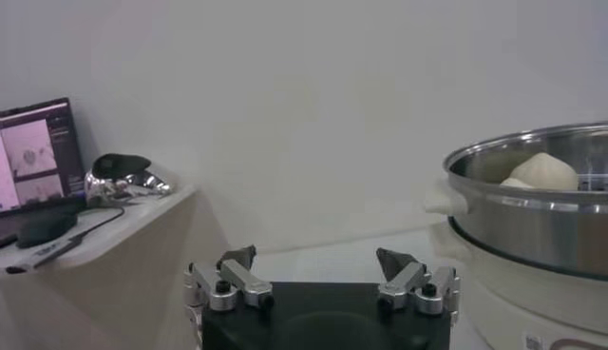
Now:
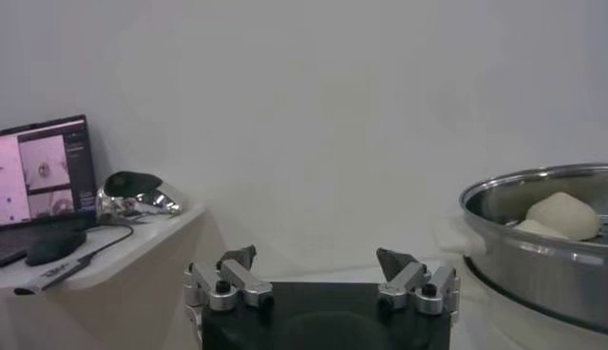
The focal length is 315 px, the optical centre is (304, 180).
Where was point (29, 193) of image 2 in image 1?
[16, 180]
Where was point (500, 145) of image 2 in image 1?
[486, 113]
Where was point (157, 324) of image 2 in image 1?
[154, 304]
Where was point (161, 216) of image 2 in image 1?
[151, 196]
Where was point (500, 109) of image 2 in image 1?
[485, 78]
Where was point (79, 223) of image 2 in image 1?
[69, 208]
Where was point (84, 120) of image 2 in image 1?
[67, 103]
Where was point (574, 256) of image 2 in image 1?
[551, 205]
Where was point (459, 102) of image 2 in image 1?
[445, 71]
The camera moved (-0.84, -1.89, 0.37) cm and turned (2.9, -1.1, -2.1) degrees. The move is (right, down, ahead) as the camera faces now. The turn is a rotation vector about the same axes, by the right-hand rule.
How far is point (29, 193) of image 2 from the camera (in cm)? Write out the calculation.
In image 1: (16, 180)
Lens distortion: small
Corrected for the turn = (16, 180) rotated by (-2.9, 1.1, 2.1) degrees = (27, 186)
Shift in y = 186 - 193 = -7 px, too small to triangulate
Depth ≈ 76.4 cm
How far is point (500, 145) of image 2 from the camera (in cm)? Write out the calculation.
In image 1: (486, 113)
Lens distortion: small
Corrected for the turn = (486, 113) rotated by (-2.9, 1.1, 2.1) degrees = (495, 136)
Shift in y = 136 - 145 = -9 px, too small to triangulate
Depth ≈ 63.6 cm
